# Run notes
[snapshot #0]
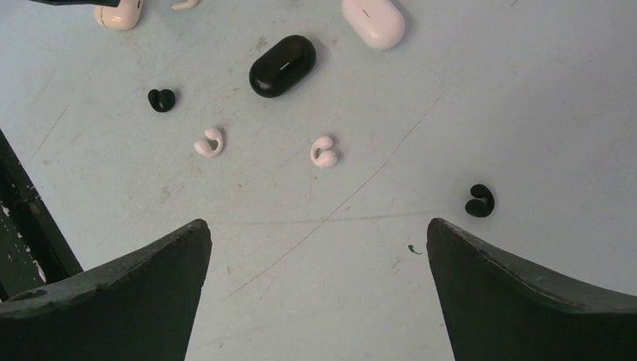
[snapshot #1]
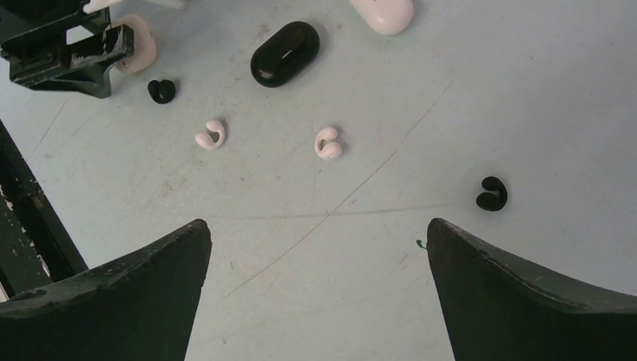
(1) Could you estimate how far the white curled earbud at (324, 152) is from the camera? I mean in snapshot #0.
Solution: ~320 millimeters.
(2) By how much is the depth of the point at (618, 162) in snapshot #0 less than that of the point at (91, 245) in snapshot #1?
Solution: 46 millimeters.
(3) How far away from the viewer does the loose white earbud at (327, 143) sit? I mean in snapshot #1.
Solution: ~318 millimeters.
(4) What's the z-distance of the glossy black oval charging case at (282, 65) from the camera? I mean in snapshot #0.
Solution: ~326 millimeters.
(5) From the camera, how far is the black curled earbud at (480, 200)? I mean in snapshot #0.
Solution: ~301 millimeters.
